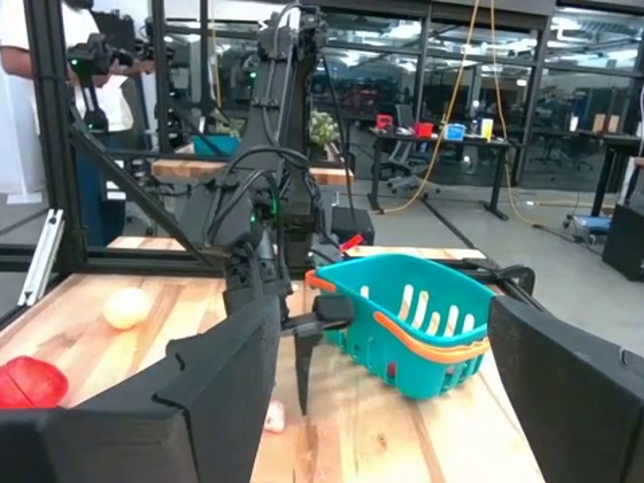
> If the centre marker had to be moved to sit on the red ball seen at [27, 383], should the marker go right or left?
left
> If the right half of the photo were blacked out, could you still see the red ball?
yes
